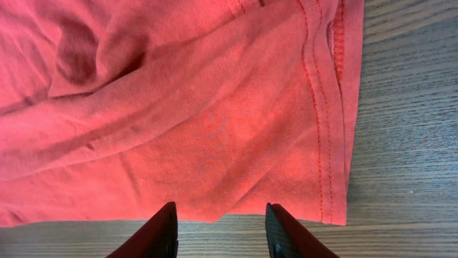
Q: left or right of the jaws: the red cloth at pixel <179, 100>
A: Left
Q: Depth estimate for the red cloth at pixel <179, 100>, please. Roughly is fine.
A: 15 cm
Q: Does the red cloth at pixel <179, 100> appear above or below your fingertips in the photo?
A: Above
